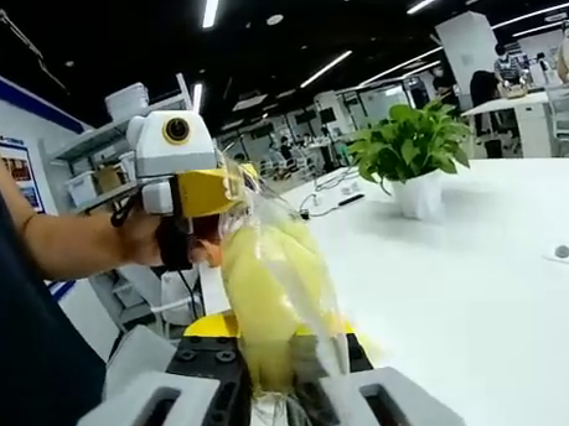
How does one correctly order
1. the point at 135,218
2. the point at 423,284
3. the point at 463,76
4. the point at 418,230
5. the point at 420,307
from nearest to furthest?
the point at 135,218, the point at 420,307, the point at 423,284, the point at 418,230, the point at 463,76

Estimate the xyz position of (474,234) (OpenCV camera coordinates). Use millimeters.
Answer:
(438, 58, 486)

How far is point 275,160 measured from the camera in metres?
5.590

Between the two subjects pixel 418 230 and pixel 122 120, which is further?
pixel 122 120

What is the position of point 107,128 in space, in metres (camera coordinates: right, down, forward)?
(-1.486, -0.694, 1.742)

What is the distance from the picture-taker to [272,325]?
7.3 centimetres

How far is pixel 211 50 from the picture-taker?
3.013m

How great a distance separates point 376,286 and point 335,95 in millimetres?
5538

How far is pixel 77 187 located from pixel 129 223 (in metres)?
2.206

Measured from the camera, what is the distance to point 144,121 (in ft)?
0.689

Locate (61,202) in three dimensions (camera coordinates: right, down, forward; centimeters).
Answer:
(-200.7, -5.2, 172.4)

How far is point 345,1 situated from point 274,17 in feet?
3.357

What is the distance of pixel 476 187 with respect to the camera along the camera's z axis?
26.71 inches

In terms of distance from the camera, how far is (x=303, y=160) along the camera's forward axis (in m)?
5.627

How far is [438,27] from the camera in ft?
11.365

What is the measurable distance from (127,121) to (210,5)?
54.58 inches

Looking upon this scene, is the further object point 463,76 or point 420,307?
point 463,76

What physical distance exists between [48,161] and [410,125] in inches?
106.10

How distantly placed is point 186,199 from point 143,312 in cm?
251.5

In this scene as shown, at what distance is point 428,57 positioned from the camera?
13.406 ft

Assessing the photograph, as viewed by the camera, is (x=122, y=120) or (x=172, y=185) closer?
(x=172, y=185)

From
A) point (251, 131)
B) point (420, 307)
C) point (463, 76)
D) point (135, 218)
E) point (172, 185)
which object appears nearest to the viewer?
point (172, 185)

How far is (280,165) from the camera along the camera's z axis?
5612 millimetres
